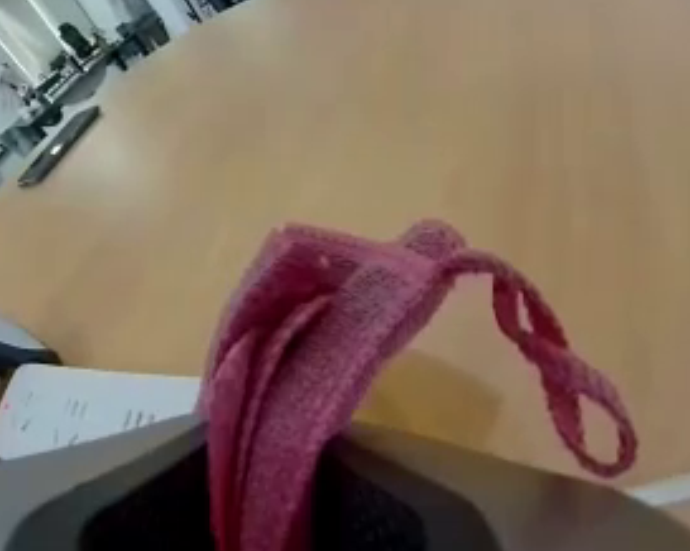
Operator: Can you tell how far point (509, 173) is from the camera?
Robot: about 7.9 inches
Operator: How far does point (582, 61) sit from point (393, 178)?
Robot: about 6.6 inches
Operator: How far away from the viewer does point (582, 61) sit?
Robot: about 9.1 inches
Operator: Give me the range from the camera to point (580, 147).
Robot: about 7.7 inches
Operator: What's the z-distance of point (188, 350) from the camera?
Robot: about 7.6 inches
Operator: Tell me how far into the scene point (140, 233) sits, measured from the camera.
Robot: about 10.4 inches
